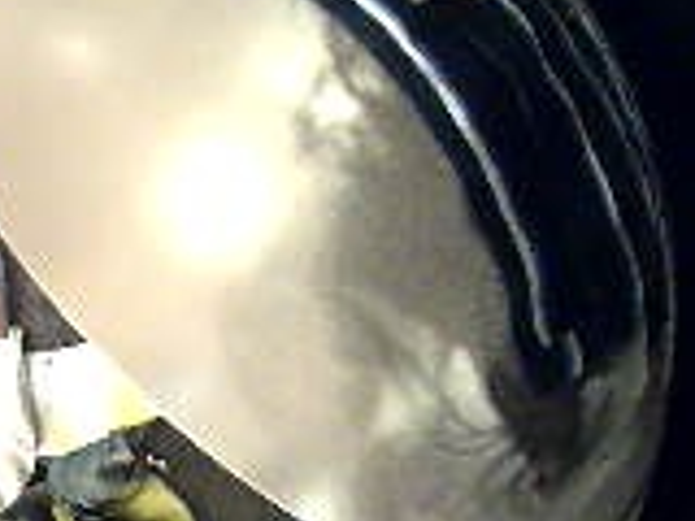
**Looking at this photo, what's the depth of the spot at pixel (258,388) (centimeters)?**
Somewhere near 11.9 centimeters.

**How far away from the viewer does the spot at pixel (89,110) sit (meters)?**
I'd estimate 0.100 meters.

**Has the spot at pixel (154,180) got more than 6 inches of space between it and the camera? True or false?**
false

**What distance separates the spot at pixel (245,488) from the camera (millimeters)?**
Roughly 1053 millimeters from the viewpoint.

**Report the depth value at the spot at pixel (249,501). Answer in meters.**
It's roughly 1.063 meters from the lens.

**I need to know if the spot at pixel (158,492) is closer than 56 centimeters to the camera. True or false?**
false

